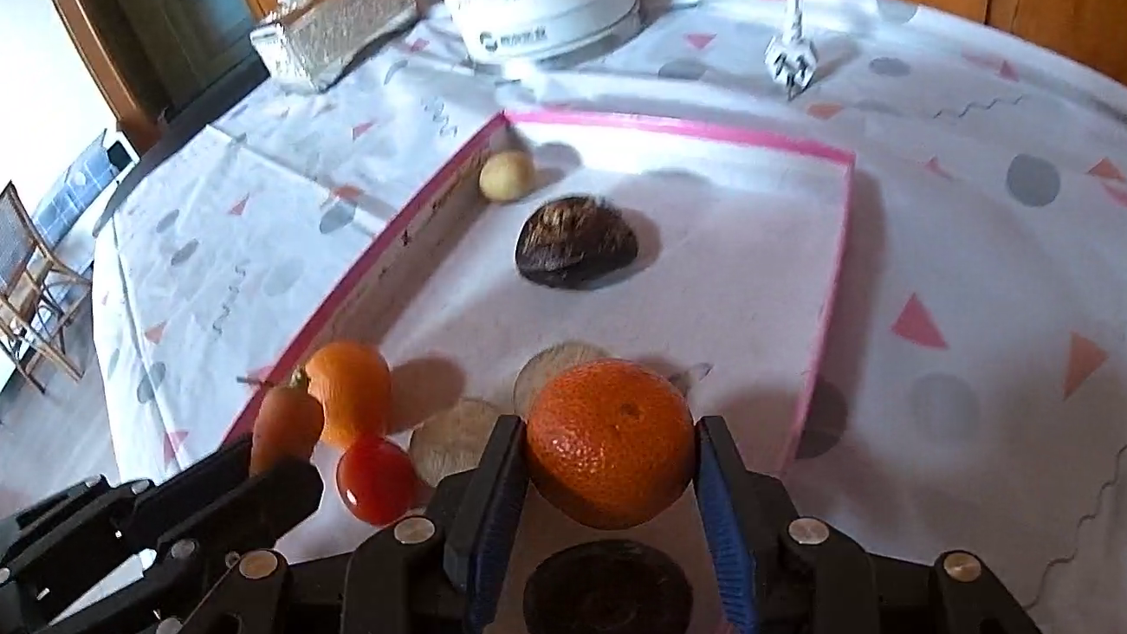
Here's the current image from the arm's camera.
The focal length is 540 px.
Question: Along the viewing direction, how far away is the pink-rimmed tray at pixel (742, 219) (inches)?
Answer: about 8.9 in

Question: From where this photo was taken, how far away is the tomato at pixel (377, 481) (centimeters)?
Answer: about 15.3 cm

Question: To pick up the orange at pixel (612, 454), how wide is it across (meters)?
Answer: about 0.035 m

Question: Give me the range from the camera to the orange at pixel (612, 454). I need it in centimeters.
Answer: about 10.3 cm

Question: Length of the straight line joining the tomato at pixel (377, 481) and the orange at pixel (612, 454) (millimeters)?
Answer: about 96 mm

